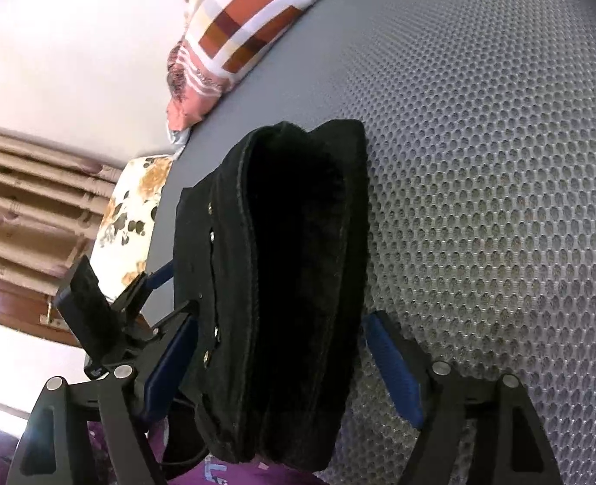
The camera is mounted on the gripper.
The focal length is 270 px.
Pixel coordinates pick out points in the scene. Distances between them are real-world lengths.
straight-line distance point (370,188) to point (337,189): 2.3cm.
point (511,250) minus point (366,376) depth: -3.5cm.
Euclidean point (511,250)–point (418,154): 6.7cm.
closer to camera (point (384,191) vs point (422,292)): Point (422,292).
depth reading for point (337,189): 13.1cm.
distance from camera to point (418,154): 11.8cm.
